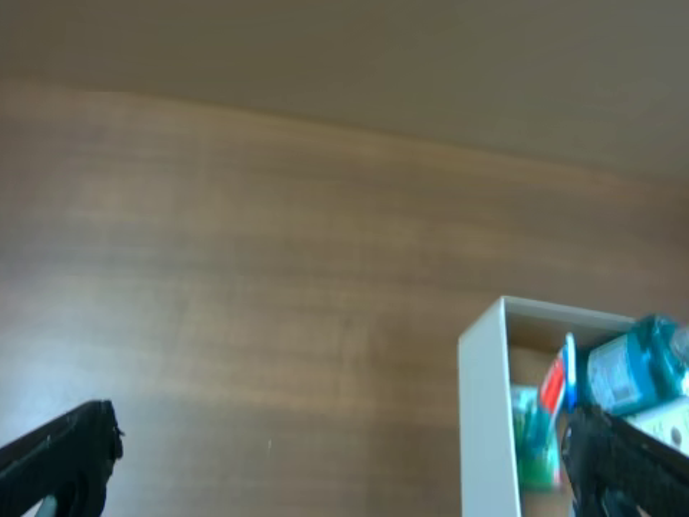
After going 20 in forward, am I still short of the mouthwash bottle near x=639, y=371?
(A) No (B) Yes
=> (A)
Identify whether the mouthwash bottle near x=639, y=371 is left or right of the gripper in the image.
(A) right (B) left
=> (A)
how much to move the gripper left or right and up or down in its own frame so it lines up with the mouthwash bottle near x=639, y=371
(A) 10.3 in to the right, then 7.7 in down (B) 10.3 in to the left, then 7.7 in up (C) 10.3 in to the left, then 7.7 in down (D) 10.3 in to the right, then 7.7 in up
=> (A)
